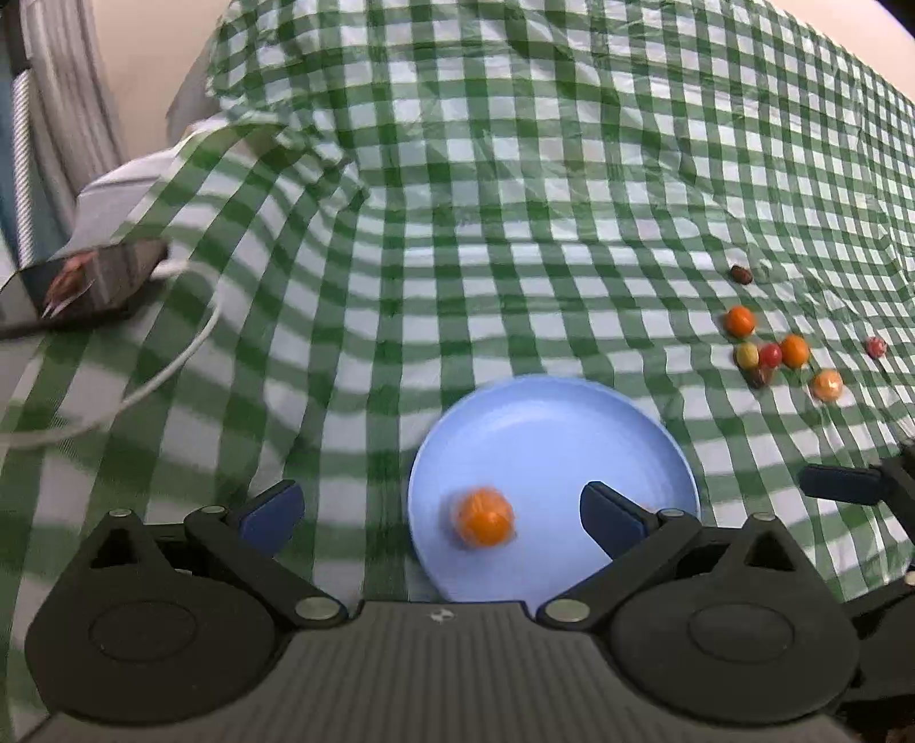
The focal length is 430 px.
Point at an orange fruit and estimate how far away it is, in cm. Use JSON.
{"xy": [485, 516], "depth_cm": 23.7}
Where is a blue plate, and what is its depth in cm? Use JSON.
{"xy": [572, 423], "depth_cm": 31.3}
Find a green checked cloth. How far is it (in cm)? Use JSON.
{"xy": [515, 200], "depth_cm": 50.4}
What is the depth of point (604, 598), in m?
0.061
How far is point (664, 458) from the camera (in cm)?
27.8
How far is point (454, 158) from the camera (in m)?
0.483
